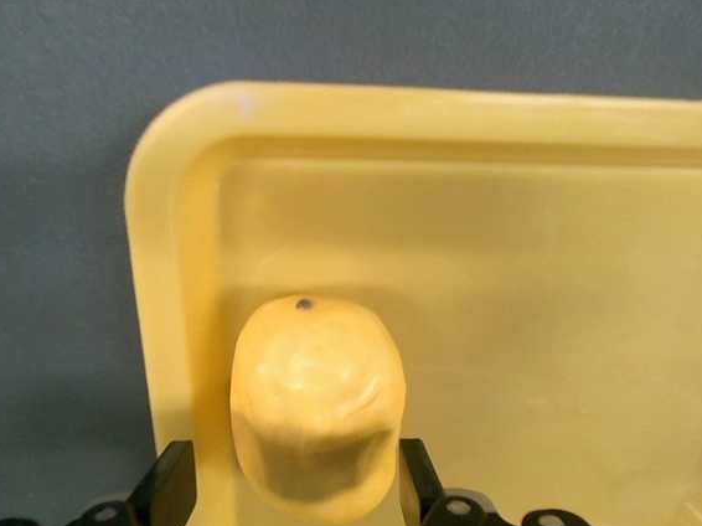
What's the lateral misalignment of the yellow-tan potato relative to the jaws?
=> Right: 0.007 m.
Work out whether, in its camera frame, the gripper shifts up or down to point straight at the yellow-tan potato.
=> Up.
